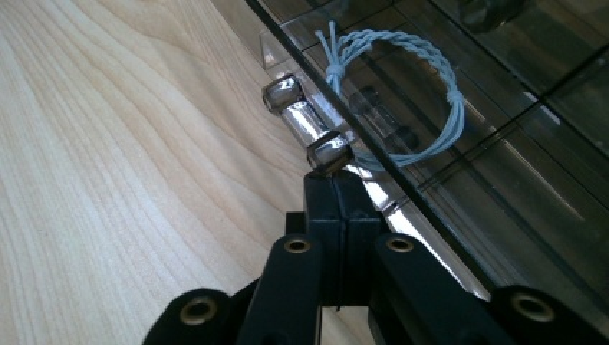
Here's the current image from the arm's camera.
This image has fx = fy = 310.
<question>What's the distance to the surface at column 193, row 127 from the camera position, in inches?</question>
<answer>~6.2 in</answer>
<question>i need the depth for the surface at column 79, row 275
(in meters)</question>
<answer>~0.131 m</answer>
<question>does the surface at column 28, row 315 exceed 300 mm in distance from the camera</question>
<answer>No</answer>
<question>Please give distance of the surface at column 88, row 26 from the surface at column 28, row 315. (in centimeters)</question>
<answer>~15.4 cm</answer>
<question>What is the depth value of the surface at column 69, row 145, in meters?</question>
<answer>~0.153 m</answer>
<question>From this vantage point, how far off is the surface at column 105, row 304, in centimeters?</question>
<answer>~12.8 cm</answer>
